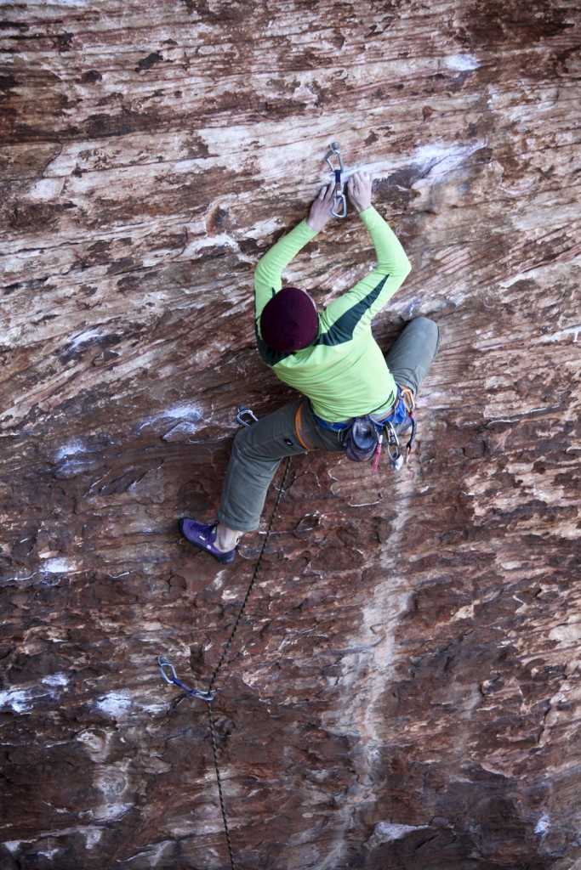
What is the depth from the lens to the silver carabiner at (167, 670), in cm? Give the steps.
Edges: (160, 656), (173, 684)
Actual size across the view ≈ 25.4 cm
Size in pixels = √((173 - 160)² + (684 - 656)²) = 31 px
Focal length ≈ 750 px
Depth = focal length × actual size / size in pixels = 750 × 25.4 / 31 = 614.5 cm
